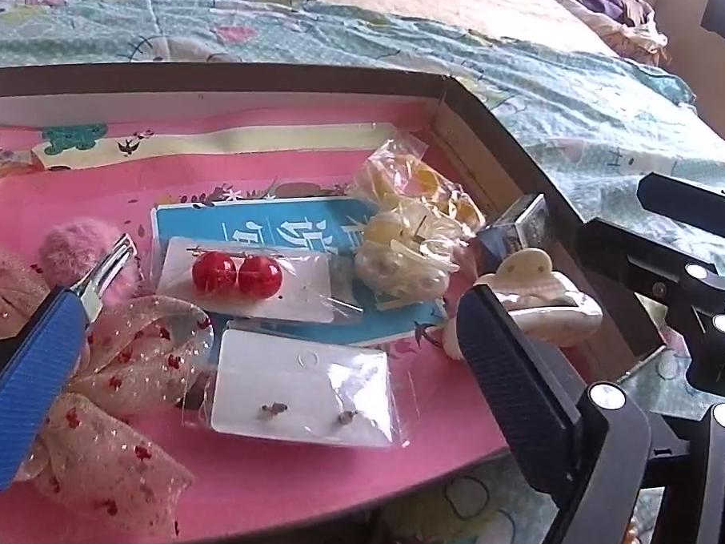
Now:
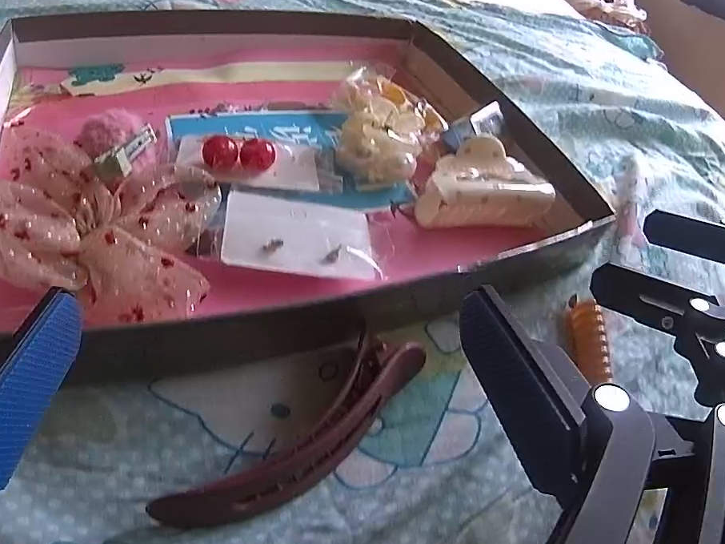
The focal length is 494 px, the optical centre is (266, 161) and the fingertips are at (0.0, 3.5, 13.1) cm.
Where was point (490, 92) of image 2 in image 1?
[533, 176]
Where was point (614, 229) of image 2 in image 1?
[661, 354]
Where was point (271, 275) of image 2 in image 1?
[270, 445]
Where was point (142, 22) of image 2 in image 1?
[131, 75]
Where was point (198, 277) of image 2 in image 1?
[180, 470]
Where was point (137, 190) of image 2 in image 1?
[109, 333]
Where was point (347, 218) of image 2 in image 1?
[365, 363]
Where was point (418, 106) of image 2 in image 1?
[452, 196]
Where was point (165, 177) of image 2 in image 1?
[144, 313]
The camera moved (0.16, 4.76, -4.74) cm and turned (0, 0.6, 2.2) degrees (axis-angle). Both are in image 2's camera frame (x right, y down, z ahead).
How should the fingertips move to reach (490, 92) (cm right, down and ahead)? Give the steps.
Match in image 1: (533, 176)
Lens distortion: too large to triangulate
Depth by eye ≈ 29.9 cm
Right of the camera ≈ 14.7 cm
Down from the camera ≈ -4.6 cm
Offset = (right, down, depth) - fingertips = (14.7, -4.6, 29.9) - (0.0, 3.5, 13.1) = (14.7, -8.1, 16.8) cm
Would closing now pinch that exact spot? no
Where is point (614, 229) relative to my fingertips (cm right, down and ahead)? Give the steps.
Match in image 1: (661, 354)
Lens distortion: too large to triangulate
Depth by eye ≈ 23.9 cm
Right of the camera ≈ 20.7 cm
Down from the camera ≈ 4.0 cm
Offset = (right, down, depth) - fingertips = (20.7, 4.0, 23.9) - (0.0, 3.5, 13.1) = (20.7, 0.5, 10.8) cm
Would closing now pinch that exact spot? no
